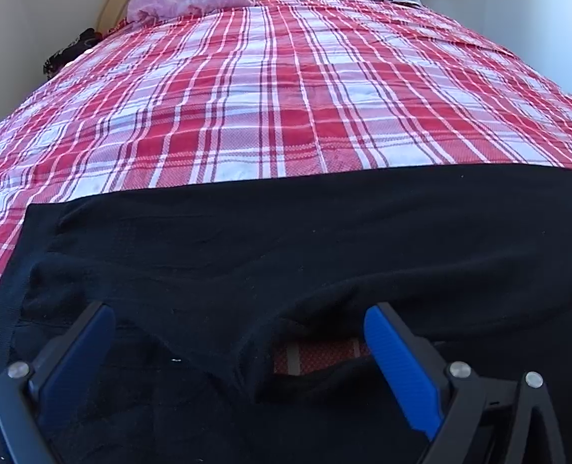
additional distance the spot at pixel [464, 35] beyond the red plaid cover located at [272, 101]: 14.0 inches
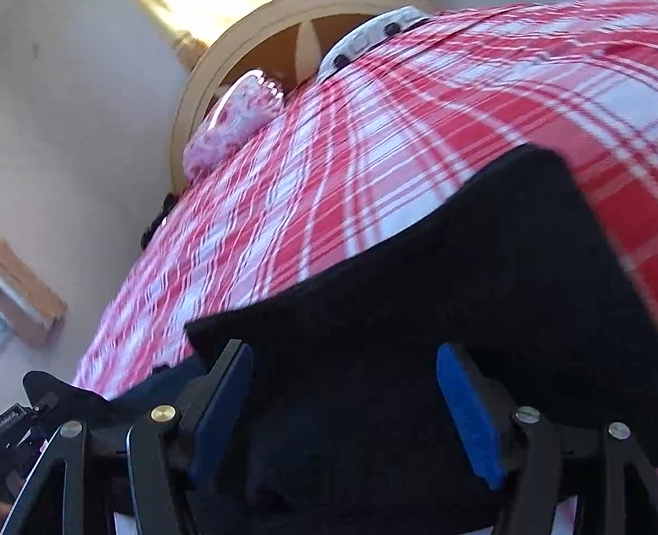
additional distance the spot at pixel [321, 90] beyond the spot at pixel [400, 179]: 35.4 inches
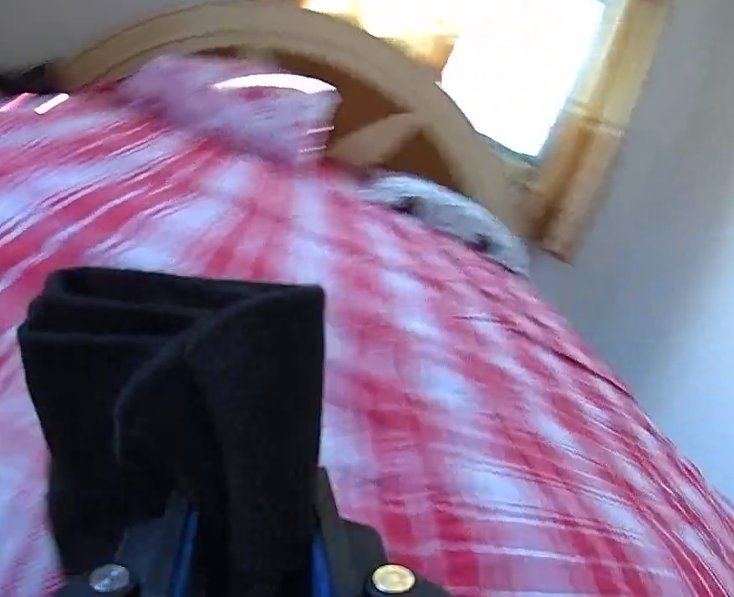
additional distance the spot at pixel [646, 171] beyond the curved wooden headboard located at [351, 41]: 13.7 inches
